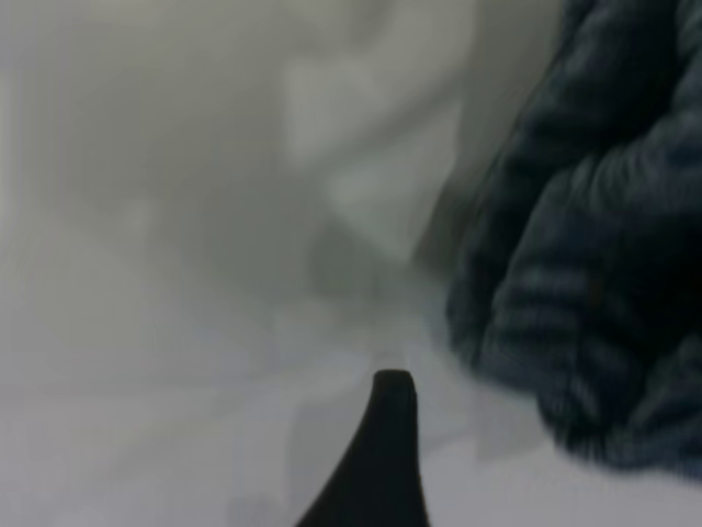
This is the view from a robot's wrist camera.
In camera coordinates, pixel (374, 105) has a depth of 12.9 cm.
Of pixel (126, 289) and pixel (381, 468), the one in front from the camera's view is pixel (381, 468).
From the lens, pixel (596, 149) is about 12.1 cm away.
